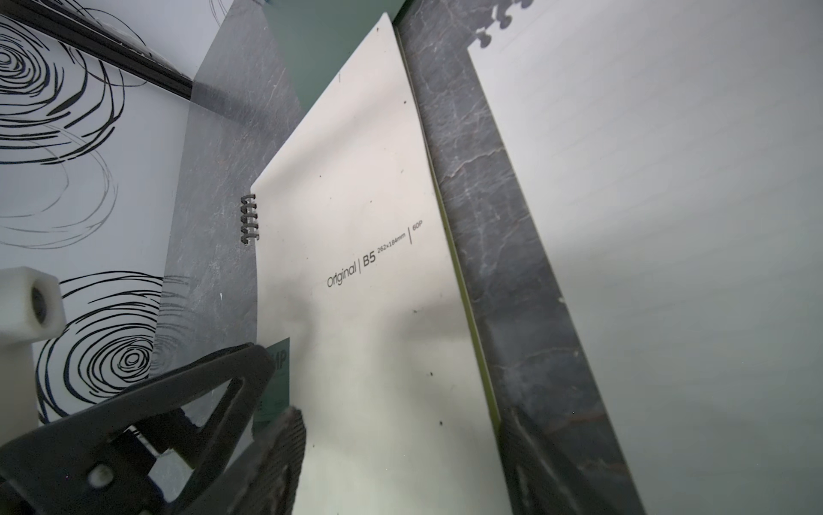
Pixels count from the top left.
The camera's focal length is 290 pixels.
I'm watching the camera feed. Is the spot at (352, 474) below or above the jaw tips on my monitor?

below

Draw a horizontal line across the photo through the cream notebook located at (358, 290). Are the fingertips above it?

no

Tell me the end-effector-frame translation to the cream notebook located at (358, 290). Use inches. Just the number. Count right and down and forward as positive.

(-1.0, -0.2, +2.6)

